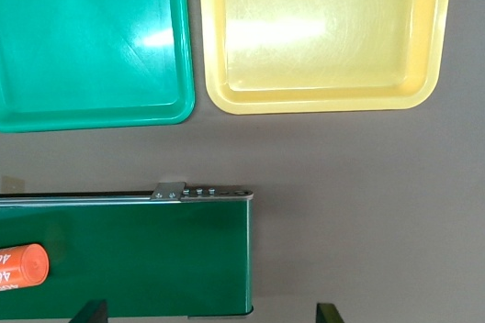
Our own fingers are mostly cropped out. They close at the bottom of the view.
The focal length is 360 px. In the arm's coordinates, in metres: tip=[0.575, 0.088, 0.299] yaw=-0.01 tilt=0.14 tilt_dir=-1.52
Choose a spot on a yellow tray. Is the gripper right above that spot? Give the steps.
Yellow tray: pixel (329, 33)
Going straight down, the gripper lands at: (225, 168)
Error right in the image: about 0.125 m
Error up in the image: about 0.161 m
Image right, in the arm's axes = (cos(yaw), sin(yaw)) = (cos(-0.01), sin(-0.01)) = (1.000, -0.010)
Image up, in the arm's axes = (-sin(yaw), cos(yaw)) = (0.010, 1.000)
Move = error right * image right + error up * image up = 0.125 * (1.000, -0.010) + 0.161 * (0.010, 1.000) = (0.127, 0.160) m
New position = tip + move = (0.575, 0.088) + (0.127, 0.160) = (0.702, 0.248) m
Distance to move = sqrt(0.127^2 + 0.160^2) = 0.204 m
Lined up (within 0.02 m)? 0.204 >= 0.02, so no
